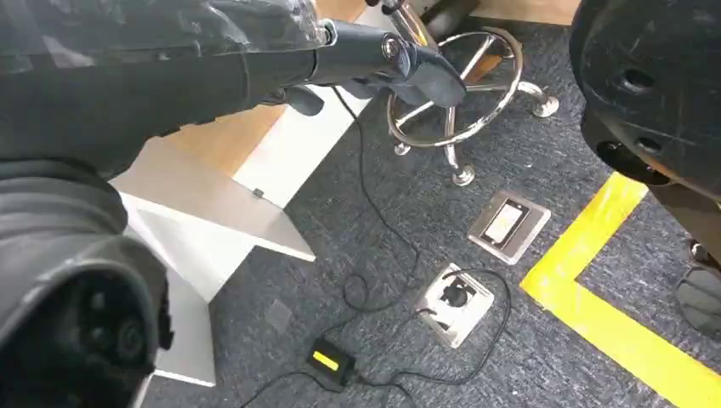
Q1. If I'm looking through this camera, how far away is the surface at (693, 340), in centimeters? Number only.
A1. 45.5

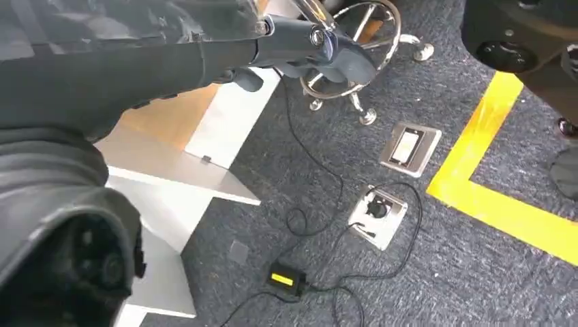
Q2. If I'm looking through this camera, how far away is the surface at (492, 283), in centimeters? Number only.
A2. 49.2

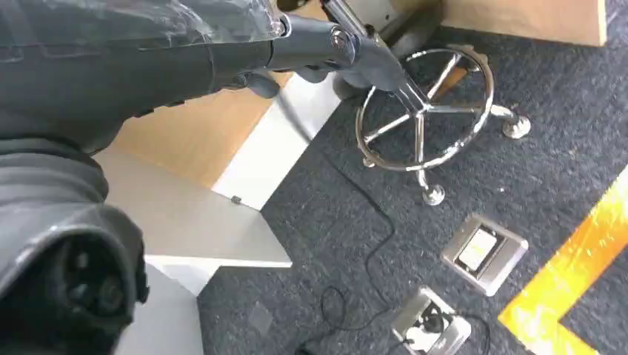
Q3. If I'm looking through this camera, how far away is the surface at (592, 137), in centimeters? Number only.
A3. 55.0

